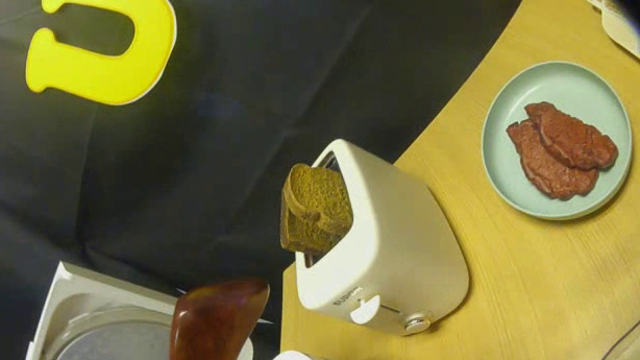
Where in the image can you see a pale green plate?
[506,95]

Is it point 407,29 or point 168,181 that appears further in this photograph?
point 168,181

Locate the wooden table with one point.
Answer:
[532,298]

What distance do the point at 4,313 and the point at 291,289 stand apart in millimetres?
773

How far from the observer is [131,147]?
0.61m

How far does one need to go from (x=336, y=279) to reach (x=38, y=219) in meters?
0.90

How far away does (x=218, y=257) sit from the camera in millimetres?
814

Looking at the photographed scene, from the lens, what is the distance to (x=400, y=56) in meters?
0.54

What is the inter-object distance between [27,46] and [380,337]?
2.888 ft

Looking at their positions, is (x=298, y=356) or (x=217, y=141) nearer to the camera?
(x=298, y=356)

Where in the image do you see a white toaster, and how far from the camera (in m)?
(386,241), 0.288 m

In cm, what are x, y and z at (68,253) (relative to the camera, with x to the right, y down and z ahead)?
(-70.8, 22.4, 73.5)

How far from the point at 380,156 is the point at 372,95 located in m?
0.14

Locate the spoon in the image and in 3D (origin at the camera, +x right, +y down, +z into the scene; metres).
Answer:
(208, 340), at (-0.028, 0.050, 0.078)

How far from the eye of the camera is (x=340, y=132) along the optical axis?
2.085ft

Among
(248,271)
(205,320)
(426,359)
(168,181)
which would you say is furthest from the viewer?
(248,271)

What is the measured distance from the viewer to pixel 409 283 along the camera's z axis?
300mm

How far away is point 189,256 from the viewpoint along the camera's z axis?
2.641 feet

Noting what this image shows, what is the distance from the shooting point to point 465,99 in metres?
0.52

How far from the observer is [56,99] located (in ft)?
1.72

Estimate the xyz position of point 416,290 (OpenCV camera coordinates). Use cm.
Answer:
(10.1, 11.4, 30.6)
